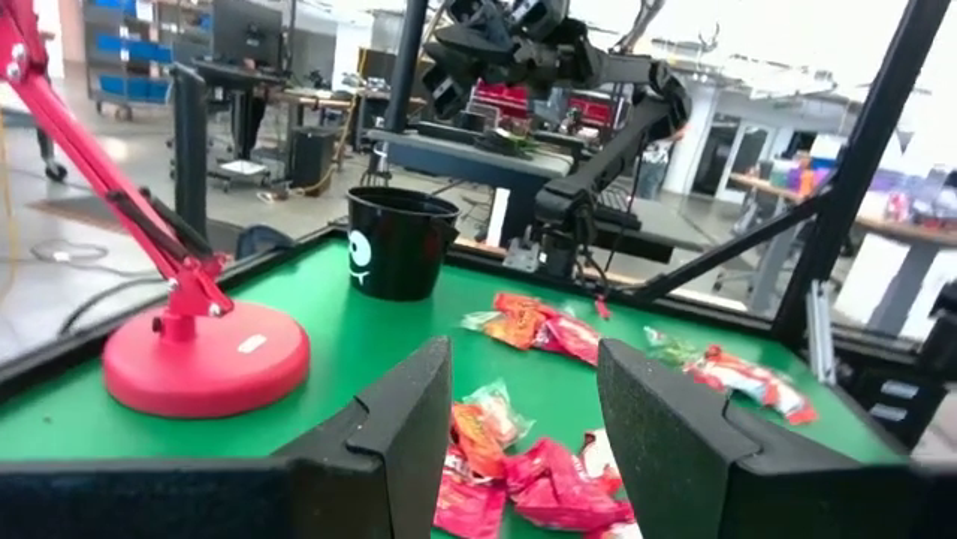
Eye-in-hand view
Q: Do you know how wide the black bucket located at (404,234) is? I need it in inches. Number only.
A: 4.7
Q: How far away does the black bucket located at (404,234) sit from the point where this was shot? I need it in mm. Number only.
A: 560
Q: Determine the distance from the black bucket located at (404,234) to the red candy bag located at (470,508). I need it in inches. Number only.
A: 13.0
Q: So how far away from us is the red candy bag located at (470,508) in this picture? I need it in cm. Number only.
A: 30.4
